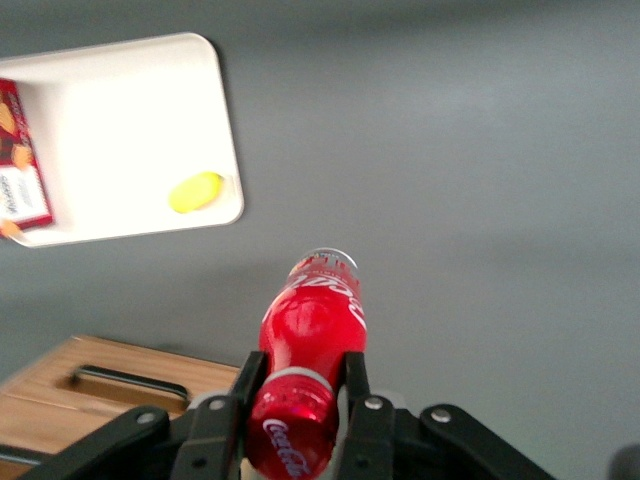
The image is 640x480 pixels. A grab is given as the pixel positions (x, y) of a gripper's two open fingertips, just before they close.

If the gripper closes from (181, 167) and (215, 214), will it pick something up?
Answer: Yes

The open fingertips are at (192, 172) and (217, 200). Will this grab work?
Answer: Yes

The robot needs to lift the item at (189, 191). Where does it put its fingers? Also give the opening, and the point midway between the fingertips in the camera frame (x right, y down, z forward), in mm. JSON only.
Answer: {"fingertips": [[187, 171], [211, 209]], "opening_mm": 64, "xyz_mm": [-184, -74, 568]}

